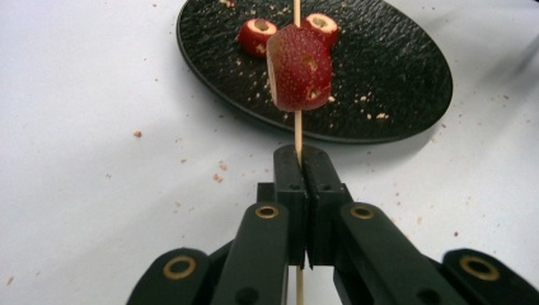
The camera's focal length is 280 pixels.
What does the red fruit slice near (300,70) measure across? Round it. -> approx. 2 cm
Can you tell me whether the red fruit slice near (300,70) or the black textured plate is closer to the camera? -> the red fruit slice
